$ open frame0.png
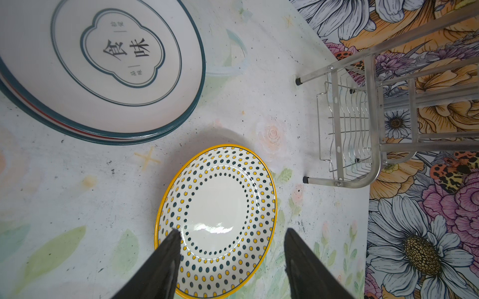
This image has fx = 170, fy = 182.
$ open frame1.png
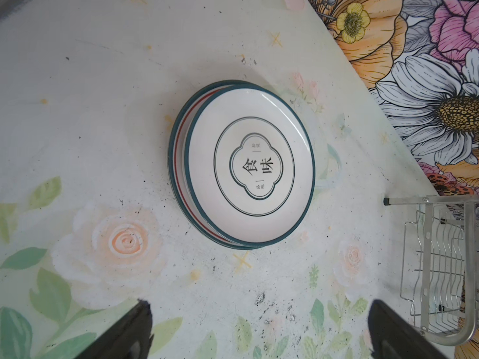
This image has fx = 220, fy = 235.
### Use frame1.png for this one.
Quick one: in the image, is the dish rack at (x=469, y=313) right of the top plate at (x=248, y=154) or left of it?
Right.

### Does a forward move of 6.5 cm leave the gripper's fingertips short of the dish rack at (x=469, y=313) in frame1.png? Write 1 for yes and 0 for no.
1

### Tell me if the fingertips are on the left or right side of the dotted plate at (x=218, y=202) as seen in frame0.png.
Right.

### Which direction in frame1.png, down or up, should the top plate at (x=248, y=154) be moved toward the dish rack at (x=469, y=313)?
Down.

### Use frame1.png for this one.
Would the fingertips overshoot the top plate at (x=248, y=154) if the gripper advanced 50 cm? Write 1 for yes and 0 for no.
1

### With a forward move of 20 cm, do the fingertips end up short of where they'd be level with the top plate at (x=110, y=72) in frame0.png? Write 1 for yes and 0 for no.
0

